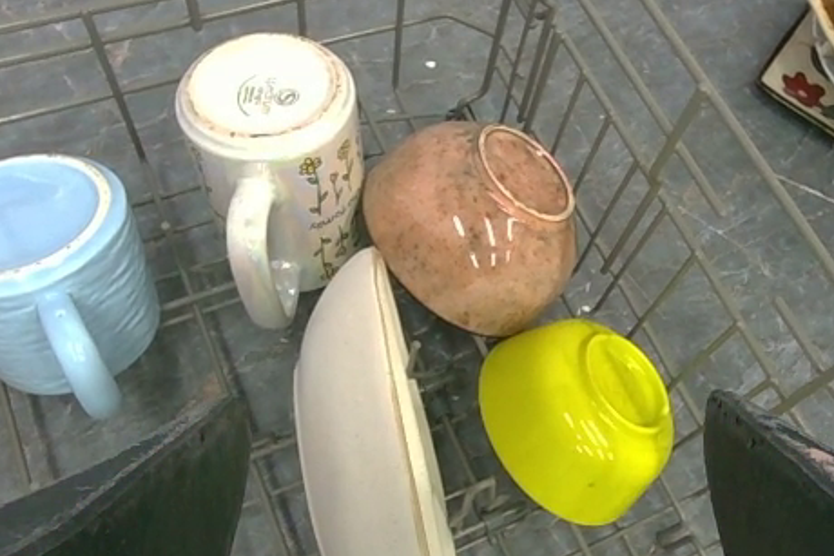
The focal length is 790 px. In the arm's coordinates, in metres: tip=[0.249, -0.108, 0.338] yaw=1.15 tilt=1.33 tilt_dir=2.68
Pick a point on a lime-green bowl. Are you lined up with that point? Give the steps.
Lime-green bowl: pixel (573, 421)
Where the gripper would land if it went straight down: (427, 507)
Error right in the image ≈ 0.080 m
Error up in the image ≈ 0.066 m
Image right, in the arm's axes = (cos(yaw), sin(yaw)) = (cos(1.15), sin(1.15)) = (0.408, 0.913)
Image up, in the arm's axes = (-sin(yaw), cos(yaw)) = (-0.913, 0.408)
Move = error right × image right + error up × image up = 0.080 × (0.408, 0.913) + 0.066 × (-0.913, 0.408) = (-0.028, 0.100) m
Goal = tip + move = (0.249, -0.108) + (-0.028, 0.100) = (0.221, -0.008) m
Length of the move = √((-0.028)² + 0.100²) = 0.104 m
Lined up (within 0.02 m)? 0.104 ≥ 0.02, so no
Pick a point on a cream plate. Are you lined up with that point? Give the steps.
Cream plate: pixel (374, 491)
Where the gripper would land if it went straight down: (427, 507)
Error right in the image ≈ -0.015 m
Error up in the image ≈ 0.005 m
Image right, in the arm's axes = (cos(yaw), sin(yaw)) = (cos(1.15), sin(1.15)) = (0.408, 0.913)
Image up, in the arm's axes = (-sin(yaw), cos(yaw)) = (-0.913, 0.408)
Move = error right × image right + error up × image up = -0.015 × (0.408, 0.913) + 0.005 × (-0.913, 0.408) = (-0.011, -0.012) m
Goal = tip + move = (0.249, -0.108) + (-0.011, -0.012) = (0.238, -0.120) m
Length of the move = √((-0.011)² + (-0.012)²) = 0.016 m
Lined up (within 0.02 m)? 0.016 < 0.02, so yes
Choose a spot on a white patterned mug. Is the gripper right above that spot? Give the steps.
White patterned mug: pixel (274, 131)
Where the gripper would land if it went straight down: (427, 507)
Error right in the image ≈ -0.068 m
Error up in the image ≈ 0.186 m
Image right, in the arm's axes = (cos(yaw), sin(yaw)) = (cos(1.15), sin(1.15)) = (0.408, 0.913)
Image up, in the arm's axes = (-sin(yaw), cos(yaw)) = (-0.913, 0.408)
Move = error right × image right + error up × image up = -0.068 × (0.408, 0.913) + 0.186 × (-0.913, 0.408) = (-0.198, 0.014) m
Goal = tip + move = (0.249, -0.108) + (-0.198, 0.014) = (0.051, -0.094) m
Length of the move = √((-0.198)² + 0.014²) = 0.198 m
Lined up (within 0.02 m)? 0.198 ≥ 0.02, so no
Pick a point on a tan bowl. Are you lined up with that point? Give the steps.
Tan bowl: pixel (465, 221)
Where the gripper would land if it went straight down: (427, 507)
Error right in the image ≈ 0.025 m
Error up in the image ≈ 0.162 m
Image right, in the arm's axes = (cos(yaw), sin(yaw)) = (cos(1.15), sin(1.15)) = (0.408, 0.913)
Image up, in the arm's axes = (-sin(yaw), cos(yaw)) = (-0.913, 0.408)
Move = error right × image right + error up × image up = 0.025 × (0.408, 0.913) + 0.162 × (-0.913, 0.408) = (-0.138, 0.089) m
Goal = tip + move = (0.249, -0.108) + (-0.138, 0.089) = (0.111, -0.019) m
Length of the move = √((-0.138)² + 0.089²) = 0.164 m
Lined up (within 0.02 m)? 0.164 ≥ 0.02, so no
